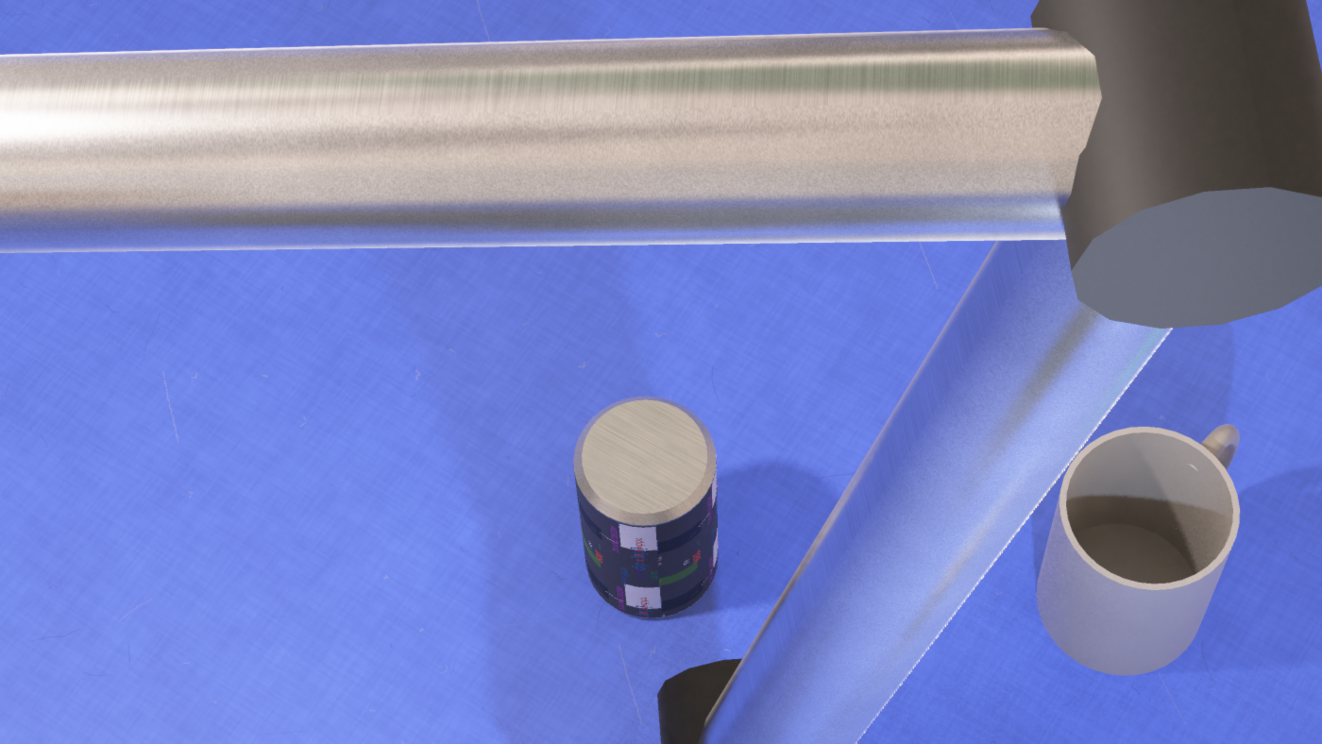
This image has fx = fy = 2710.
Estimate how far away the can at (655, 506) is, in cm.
127.5
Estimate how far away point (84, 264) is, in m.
1.445
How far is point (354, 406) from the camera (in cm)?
140.2
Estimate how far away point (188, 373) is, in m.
1.413
